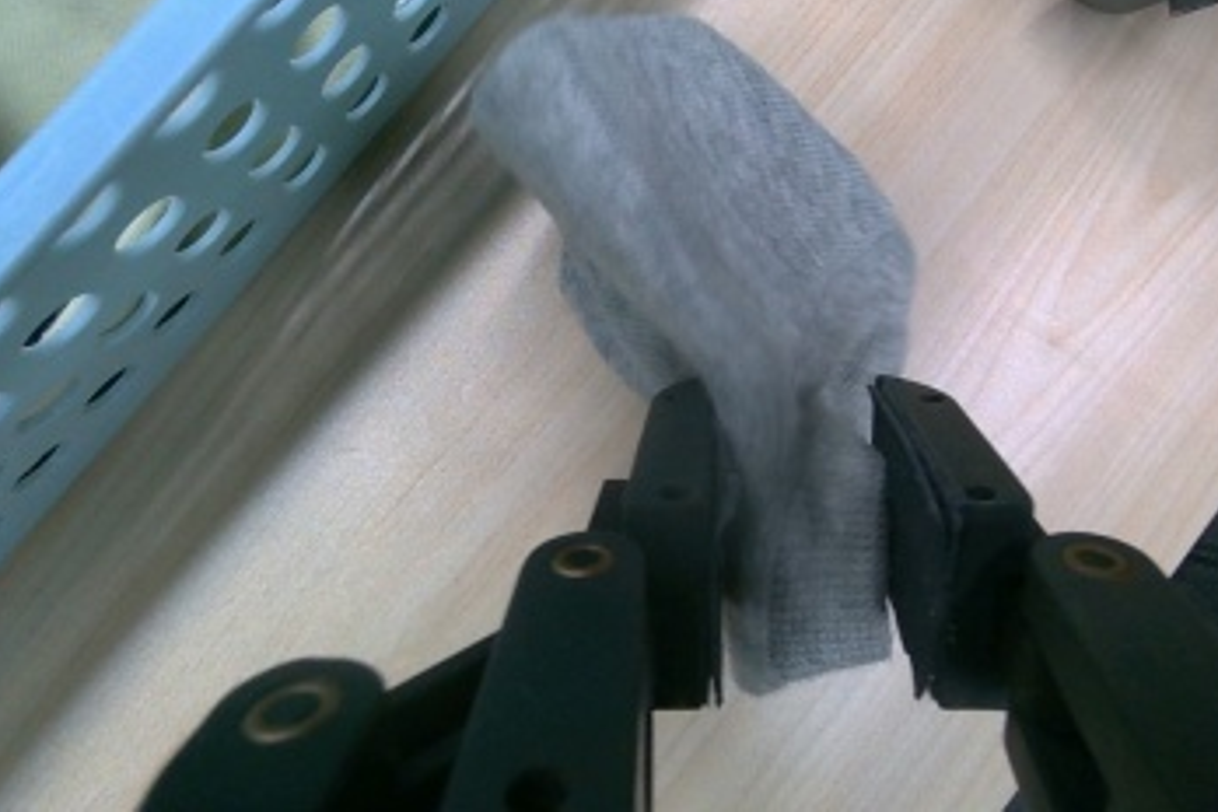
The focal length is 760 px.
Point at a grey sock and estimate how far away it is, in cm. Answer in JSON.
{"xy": [736, 274], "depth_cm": 10.8}
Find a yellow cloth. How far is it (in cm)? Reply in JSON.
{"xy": [57, 15], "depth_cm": 11.9}
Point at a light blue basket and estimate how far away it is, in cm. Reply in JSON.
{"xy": [148, 197], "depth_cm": 8.3}
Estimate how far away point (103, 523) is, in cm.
13.8
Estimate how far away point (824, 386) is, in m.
0.111
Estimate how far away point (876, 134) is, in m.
0.166
